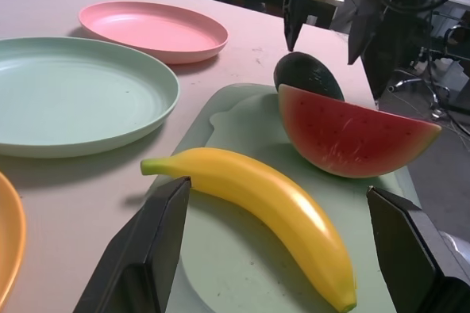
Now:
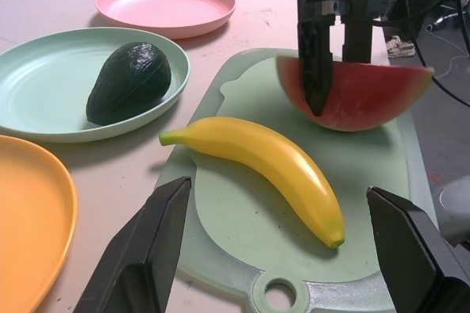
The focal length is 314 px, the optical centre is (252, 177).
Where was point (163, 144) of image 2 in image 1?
[144, 173]
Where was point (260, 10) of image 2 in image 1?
[250, 48]
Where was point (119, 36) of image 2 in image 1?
[105, 50]
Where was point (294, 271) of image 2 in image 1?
out of view
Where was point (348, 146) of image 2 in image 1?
[348, 193]
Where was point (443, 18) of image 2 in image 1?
[403, 82]
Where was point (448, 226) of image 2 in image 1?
hidden
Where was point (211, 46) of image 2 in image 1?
[201, 75]
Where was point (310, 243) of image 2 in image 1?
[315, 305]
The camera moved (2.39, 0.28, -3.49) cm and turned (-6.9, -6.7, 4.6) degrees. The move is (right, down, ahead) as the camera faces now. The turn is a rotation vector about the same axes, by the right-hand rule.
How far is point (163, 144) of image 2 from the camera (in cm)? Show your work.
In image 1: (144, 173)
Lens distortion: small
Without the rotation = (144, 173) rotated by (6.9, 6.7, -4.6) degrees = (182, 143)
Parallax in x = 182 - 163 = 19 px
Pixels from centre = 182 - 252 = -70 px
Depth = (focal length * move right - pixels from centre * move ahead) / parallax = (314 * 2.39 - (-70) * (-3.49)) / 19 = (750.46 - 244.3) / 19 = 506.16 / 19 = 26.6 cm
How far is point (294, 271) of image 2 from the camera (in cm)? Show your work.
In image 1: out of view, so can't triangulate
Depth: about 20.9 cm
